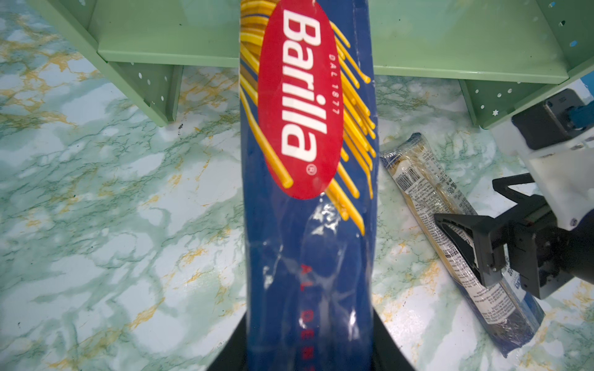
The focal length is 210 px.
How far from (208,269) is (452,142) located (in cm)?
40.5

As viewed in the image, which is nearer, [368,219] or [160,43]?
[368,219]

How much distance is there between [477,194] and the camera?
32.6 centimetres

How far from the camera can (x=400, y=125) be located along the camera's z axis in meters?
0.342

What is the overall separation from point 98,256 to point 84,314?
0.174 ft

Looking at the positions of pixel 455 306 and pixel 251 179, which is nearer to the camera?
pixel 251 179

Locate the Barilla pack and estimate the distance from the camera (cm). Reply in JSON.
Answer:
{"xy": [305, 161], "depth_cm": 6.7}

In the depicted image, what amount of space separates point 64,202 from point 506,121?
46.4 cm

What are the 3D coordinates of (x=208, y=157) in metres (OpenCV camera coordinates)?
(-0.134, -0.022, 0.284)

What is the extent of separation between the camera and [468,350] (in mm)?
260

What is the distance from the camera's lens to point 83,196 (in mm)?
249

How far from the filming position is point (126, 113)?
0.285 meters

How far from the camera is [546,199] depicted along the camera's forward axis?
0.161 meters

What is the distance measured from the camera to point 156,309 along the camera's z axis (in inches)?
8.92

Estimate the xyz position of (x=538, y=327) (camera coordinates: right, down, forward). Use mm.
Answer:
(279, 173, 249)

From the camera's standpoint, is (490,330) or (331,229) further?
(490,330)

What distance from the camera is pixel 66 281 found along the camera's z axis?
0.732 ft

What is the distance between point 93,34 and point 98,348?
27.8cm
